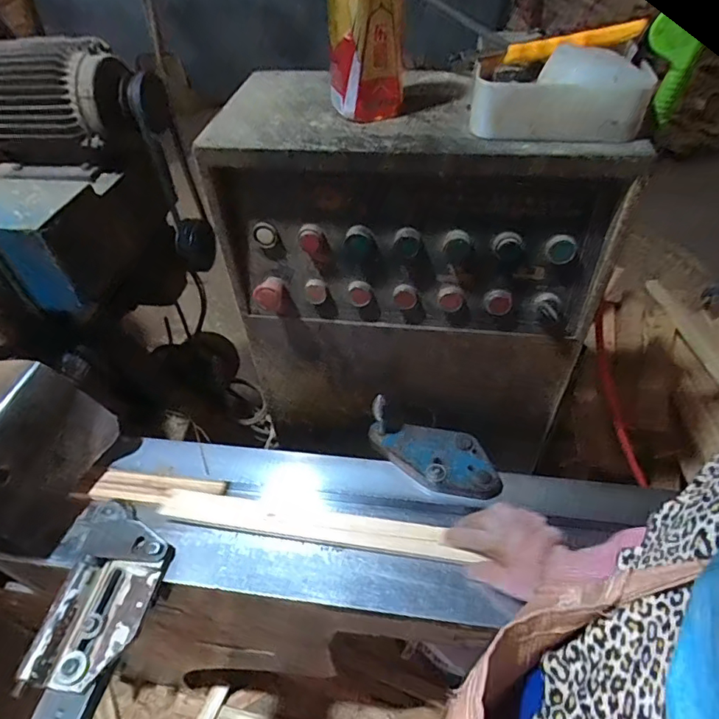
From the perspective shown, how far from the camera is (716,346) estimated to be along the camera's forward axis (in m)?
1.09

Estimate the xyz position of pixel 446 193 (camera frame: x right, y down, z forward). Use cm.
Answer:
(8.6, -16.5, 49.6)

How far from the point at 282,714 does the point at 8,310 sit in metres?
1.08

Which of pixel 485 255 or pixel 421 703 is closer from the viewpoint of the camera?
pixel 485 255

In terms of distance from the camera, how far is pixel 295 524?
2.183 ft

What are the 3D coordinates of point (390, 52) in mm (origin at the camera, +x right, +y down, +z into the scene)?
(31, -301, 489)

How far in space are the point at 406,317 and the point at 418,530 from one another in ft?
0.91

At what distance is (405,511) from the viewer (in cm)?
68.8

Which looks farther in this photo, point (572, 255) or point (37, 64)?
point (37, 64)

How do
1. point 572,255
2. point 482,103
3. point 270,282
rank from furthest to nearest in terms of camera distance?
point 270,282
point 572,255
point 482,103

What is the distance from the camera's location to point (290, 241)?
58.4 centimetres

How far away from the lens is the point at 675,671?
0.10 metres

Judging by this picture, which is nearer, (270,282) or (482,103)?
(482,103)

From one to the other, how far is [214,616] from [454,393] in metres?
0.48

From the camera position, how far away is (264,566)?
65.7 cm

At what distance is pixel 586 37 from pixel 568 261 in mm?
201

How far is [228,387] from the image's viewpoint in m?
1.27

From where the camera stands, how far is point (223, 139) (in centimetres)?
51.5

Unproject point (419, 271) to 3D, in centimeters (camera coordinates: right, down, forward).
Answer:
(6.9, -10.1, 57.4)

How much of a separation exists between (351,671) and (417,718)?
182 mm

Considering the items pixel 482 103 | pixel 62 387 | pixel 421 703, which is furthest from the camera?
pixel 421 703

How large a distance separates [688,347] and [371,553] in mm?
864

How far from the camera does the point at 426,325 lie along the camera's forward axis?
2.037ft
